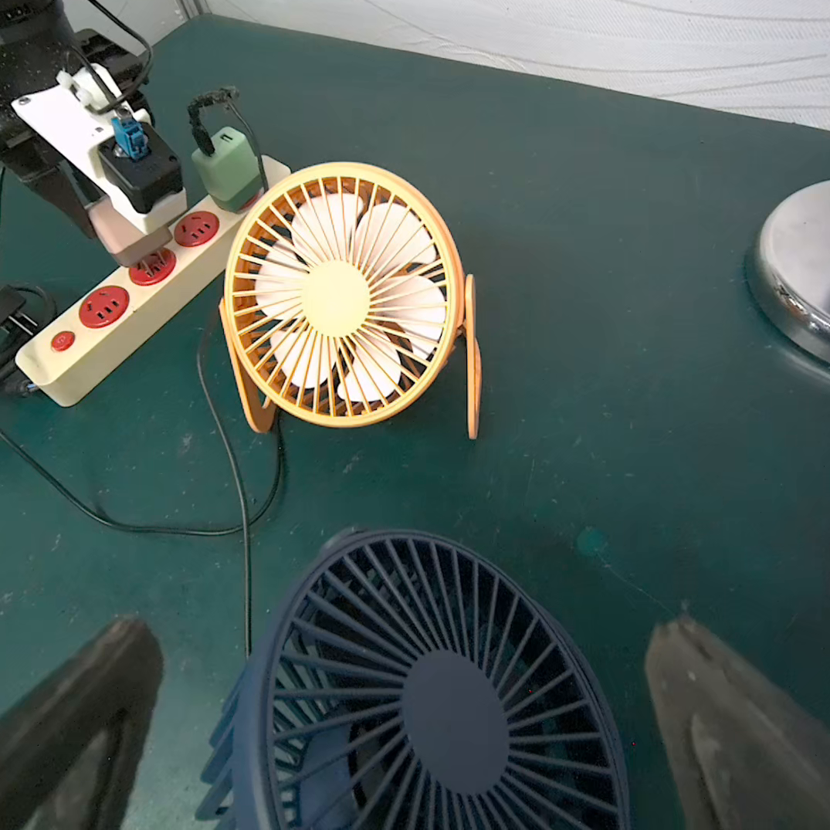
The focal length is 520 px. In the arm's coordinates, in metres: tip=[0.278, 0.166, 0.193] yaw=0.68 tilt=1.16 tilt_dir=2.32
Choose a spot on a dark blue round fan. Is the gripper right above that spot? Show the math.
Dark blue round fan: at (437, 707)
Where the gripper would land: (428, 719)
Error right in the picture ≈ 0.003 m
Error up in the picture ≈ 0.003 m
Picture right, in the arm's axes = (cos(yaw), sin(yaw)) = (cos(0.68), sin(0.68)) = (0.778, 0.629)
Picture up, in the arm's axes = (-sin(yaw), cos(yaw)) = (-0.629, 0.778)
Move = error right * picture right + error up * picture up = 0.003 * (0.778, 0.629) + 0.003 * (-0.629, 0.778) = (0.000, 0.004) m
Target = tip + move = (0.278, 0.166) + (0.000, 0.004) = (0.278, 0.170) m
Length of the move = sqrt(0.000^2 + 0.004^2) = 0.004 m
Lined up (within 0.02 m)? 0.004 < 0.02, so yes
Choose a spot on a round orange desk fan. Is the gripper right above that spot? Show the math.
Round orange desk fan: at (341, 296)
Where the gripper would land: (428, 719)
Error right in the picture ≈ -0.042 m
Error up in the picture ≈ 0.186 m
Picture right, in the arm's axes = (cos(yaw), sin(yaw)) = (cos(0.68), sin(0.68)) = (0.778, 0.629)
Picture up, in the arm's axes = (-sin(yaw), cos(yaw)) = (-0.629, 0.778)
Move = error right * picture right + error up * picture up = -0.042 * (0.778, 0.629) + 0.186 * (-0.629, 0.778) = (-0.150, 0.118) m
Target = tip + move = (0.278, 0.166) + (-0.150, 0.118) = (0.128, 0.284) m
Length of the move = sqrt((-0.150)^2 + 0.118^2) = 0.191 m
Lined up (within 0.02 m)? 0.191 >= 0.02, so no
